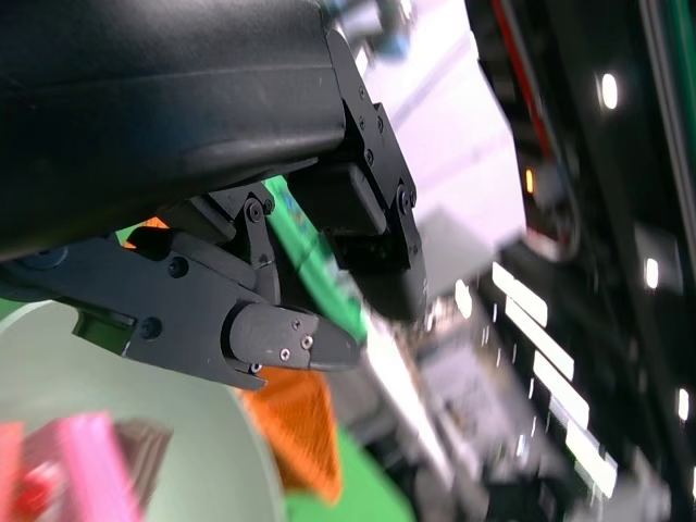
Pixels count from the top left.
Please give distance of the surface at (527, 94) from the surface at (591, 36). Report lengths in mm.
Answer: Just about 870 millimeters.
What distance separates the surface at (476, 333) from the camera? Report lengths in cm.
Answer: It's roughly 513 centimeters from the lens.
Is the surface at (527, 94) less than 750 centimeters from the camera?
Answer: Yes.
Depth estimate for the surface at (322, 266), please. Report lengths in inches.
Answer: 43 inches, roughly.
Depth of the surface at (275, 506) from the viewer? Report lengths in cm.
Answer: Somewhere near 27 centimeters.
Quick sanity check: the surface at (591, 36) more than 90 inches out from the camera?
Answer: Yes.
